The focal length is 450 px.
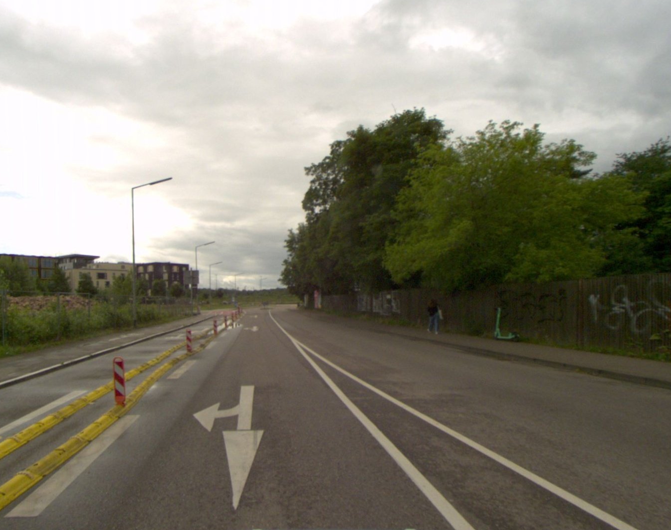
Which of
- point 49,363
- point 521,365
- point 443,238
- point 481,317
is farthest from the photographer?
point 481,317

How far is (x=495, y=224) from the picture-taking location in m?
17.9

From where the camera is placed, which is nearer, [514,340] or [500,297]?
[514,340]

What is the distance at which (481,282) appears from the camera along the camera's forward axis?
1947 cm

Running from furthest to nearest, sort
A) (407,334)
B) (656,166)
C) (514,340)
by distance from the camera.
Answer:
(656,166), (407,334), (514,340)

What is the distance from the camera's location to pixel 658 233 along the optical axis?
55.0 m

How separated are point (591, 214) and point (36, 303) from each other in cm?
3674

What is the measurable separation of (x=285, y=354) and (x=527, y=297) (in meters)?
8.74

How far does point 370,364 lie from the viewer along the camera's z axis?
12.1m

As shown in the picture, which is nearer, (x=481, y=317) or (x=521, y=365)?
(x=521, y=365)

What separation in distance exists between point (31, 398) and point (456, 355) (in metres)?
11.9

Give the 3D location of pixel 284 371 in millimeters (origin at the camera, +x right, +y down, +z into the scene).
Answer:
(-1247, 2470, 10243)

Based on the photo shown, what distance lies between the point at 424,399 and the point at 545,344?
9.47 metres

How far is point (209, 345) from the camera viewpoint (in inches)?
656

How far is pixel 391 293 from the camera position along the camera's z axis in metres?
28.6

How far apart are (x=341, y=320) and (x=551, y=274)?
62.5 ft

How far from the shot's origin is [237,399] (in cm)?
741

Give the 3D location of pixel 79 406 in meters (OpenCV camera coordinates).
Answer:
(-4.23, 2.32, 6.69)

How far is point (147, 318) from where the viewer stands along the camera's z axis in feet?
95.5

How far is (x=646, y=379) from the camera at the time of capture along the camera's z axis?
9.97m

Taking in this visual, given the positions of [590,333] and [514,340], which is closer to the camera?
[590,333]

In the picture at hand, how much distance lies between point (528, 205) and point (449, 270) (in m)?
3.64

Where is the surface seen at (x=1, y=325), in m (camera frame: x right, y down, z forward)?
(-10.50, 1.85, 12.52)
